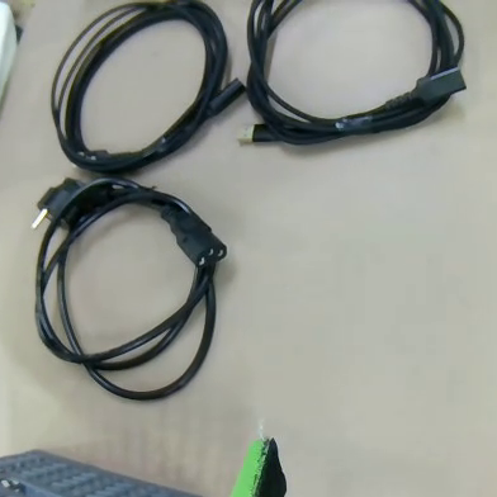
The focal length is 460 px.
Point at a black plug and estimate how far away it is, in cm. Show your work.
Location: (195, 237)
Edge pixels: (179, 247), (205, 224)
Size in the image = sqrt((205 - 179)^2 + (247 - 224)^2) = 35 px
Physical size: about 2.3 cm
Distance = focal length * physical size / size in the image = 460 * 2.3 / 35 = 30.2 cm
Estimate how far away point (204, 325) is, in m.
0.32
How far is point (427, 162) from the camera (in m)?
0.30
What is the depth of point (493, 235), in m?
0.29
